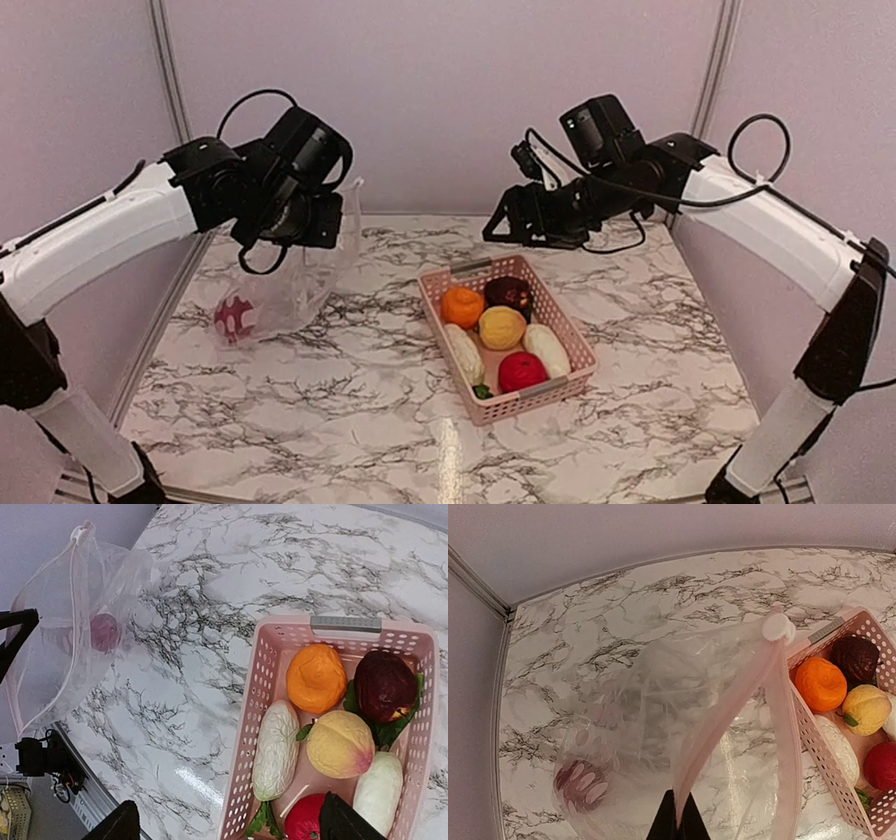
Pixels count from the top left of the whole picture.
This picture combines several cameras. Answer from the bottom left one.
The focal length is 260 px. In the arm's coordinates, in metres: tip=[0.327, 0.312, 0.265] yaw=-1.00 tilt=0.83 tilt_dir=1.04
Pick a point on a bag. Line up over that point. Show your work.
Bag: at (65, 632)
Spot straight below the gripper: (311, 768)
Error right in the image ≈ -0.200 m
Error up in the image ≈ 0.142 m
Image right, in the arm's axes = (cos(yaw), sin(yaw)) = (cos(-1.00), sin(-1.00)) = (0.540, -0.841)
Image up, in the arm's axes = (-sin(yaw), cos(yaw)) = (0.841, 0.540)
Move = error right × image right + error up × image up = -0.200 × (0.540, -0.841) + 0.142 × (0.841, 0.540) = (0.011, 0.245) m
Goal = tip + move = (0.327, 0.312) + (0.011, 0.245) = (0.338, 0.557) m
Distance to move = √(0.011² + 0.245²) = 0.245 m
Lined up before the move (within 0.02 m)? 0.245 ≥ 0.02, so no
